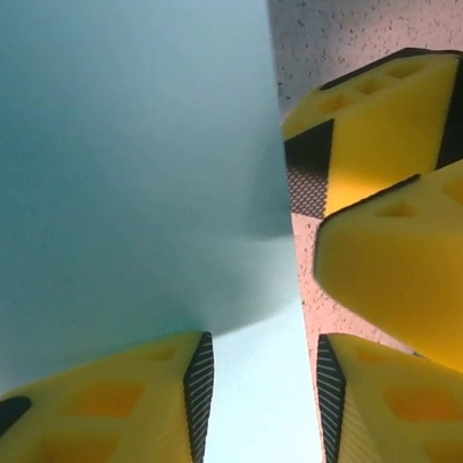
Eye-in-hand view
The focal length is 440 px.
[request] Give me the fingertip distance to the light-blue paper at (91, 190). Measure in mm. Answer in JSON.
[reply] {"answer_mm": 49}
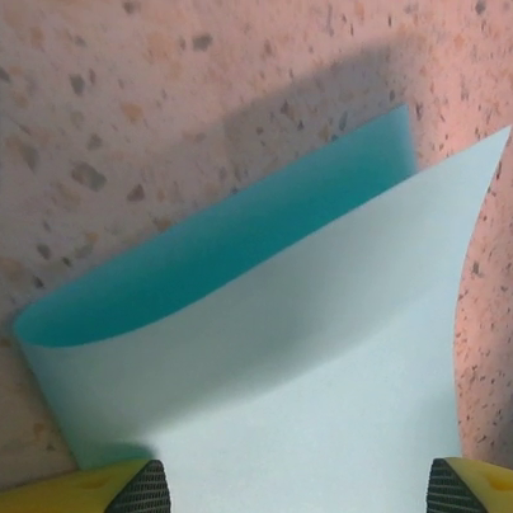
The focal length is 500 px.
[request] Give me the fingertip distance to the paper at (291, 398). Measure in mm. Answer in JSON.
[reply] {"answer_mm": 21}
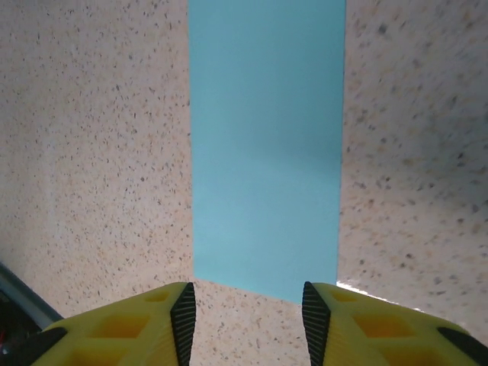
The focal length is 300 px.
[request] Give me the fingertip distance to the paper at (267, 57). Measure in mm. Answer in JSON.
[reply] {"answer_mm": 123}
